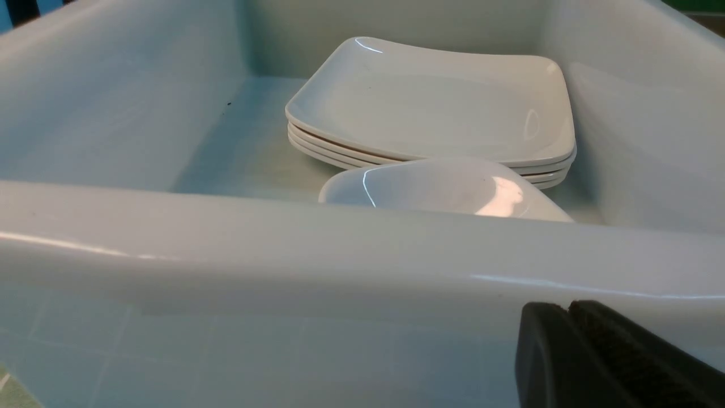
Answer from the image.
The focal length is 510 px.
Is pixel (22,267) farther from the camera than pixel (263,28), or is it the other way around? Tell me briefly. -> Between pixel (22,267) and pixel (263,28), the one lying at greater depth is pixel (263,28).
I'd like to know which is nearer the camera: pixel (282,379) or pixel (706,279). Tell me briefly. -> Between pixel (282,379) and pixel (706,279), the one that comes first in depth is pixel (706,279).
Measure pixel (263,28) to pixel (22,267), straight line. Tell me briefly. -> The straight-line distance between pixel (263,28) and pixel (22,267) is 479 mm.
